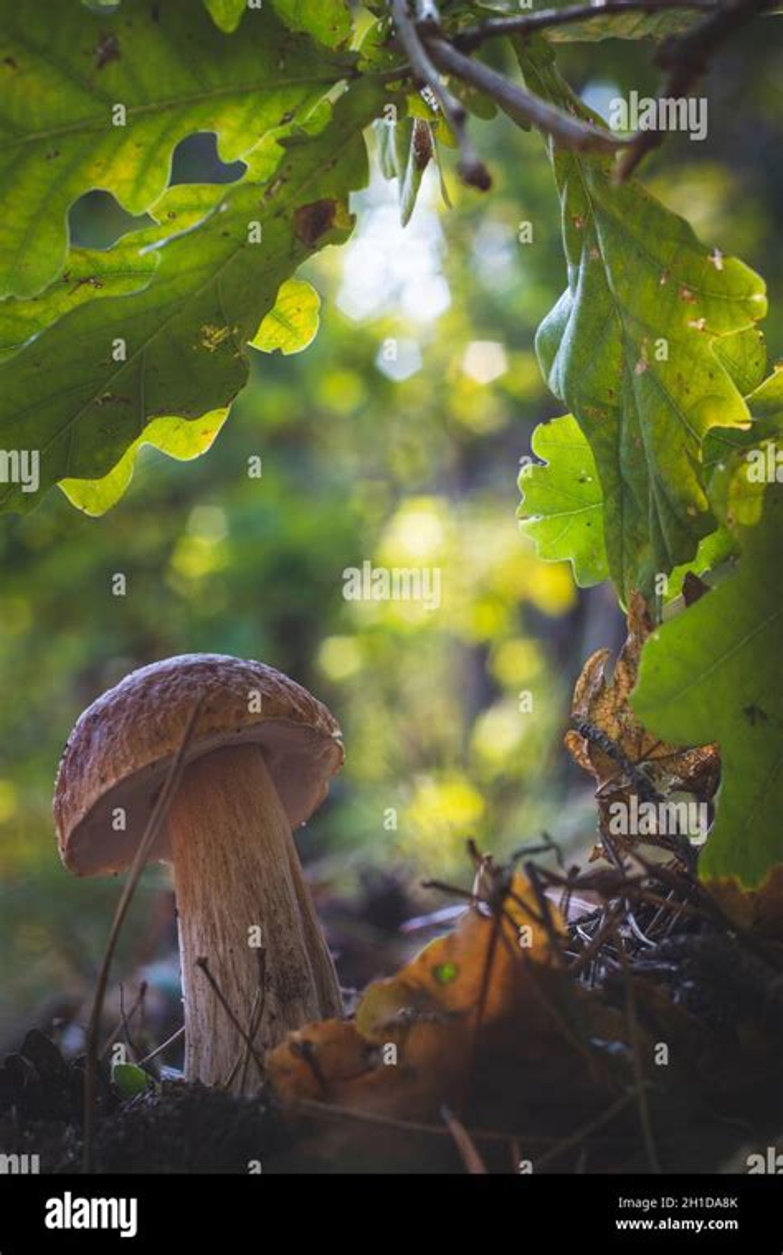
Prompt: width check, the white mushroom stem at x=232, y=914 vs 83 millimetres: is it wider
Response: No.

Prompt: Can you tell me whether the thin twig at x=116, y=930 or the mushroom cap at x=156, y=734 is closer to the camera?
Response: The thin twig.

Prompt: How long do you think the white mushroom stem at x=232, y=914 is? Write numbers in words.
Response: Eighty-six millimetres.

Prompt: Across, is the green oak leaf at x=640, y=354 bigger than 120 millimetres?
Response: No.

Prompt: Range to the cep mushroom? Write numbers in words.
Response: Four hundred nineteen millimetres.

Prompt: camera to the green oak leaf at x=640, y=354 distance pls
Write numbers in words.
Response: Three hundred eighty-three millimetres.

